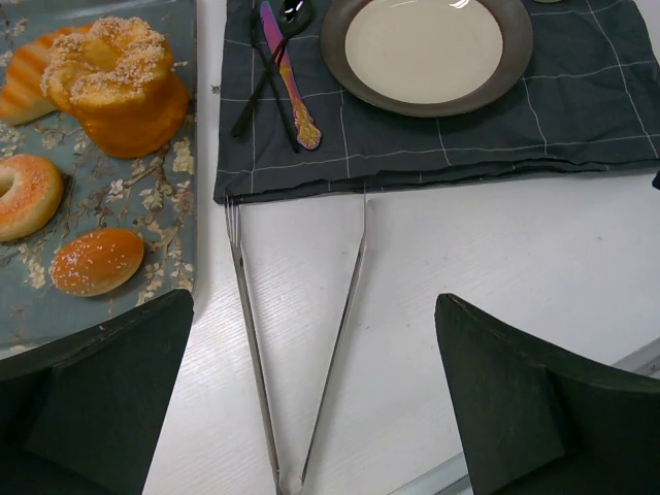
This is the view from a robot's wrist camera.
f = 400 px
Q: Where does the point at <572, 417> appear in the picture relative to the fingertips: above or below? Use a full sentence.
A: In the picture, the point at <572, 417> is below the fingertips.
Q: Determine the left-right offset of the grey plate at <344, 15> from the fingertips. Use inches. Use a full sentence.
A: The arm's lateral step to align the jaws with the grey plate at <344, 15> is 1.0 in to the right.
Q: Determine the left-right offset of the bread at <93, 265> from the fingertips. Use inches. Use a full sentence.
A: The arm's lateral step to align the jaws with the bread at <93, 265> is 7.7 in to the left.
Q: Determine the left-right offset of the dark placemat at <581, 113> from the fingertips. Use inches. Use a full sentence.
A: The arm's lateral step to align the jaws with the dark placemat at <581, 113> is 10.2 in to the right.
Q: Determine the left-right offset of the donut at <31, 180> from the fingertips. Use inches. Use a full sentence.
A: The arm's lateral step to align the jaws with the donut at <31, 180> is 11.1 in to the left.
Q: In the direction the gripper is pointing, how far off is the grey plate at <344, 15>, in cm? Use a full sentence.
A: Projected onto the approach axis, the distance from the fingertips to the grey plate at <344, 15> comes to 41.0 cm.
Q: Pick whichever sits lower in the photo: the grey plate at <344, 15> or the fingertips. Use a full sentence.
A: In the photo, the fingertips appear lower than the grey plate at <344, 15>.
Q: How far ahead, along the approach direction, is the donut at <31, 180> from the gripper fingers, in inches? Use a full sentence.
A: Depth-wise, along the approach, the donut at <31, 180> lies in front of the fingers by 8.6 in.
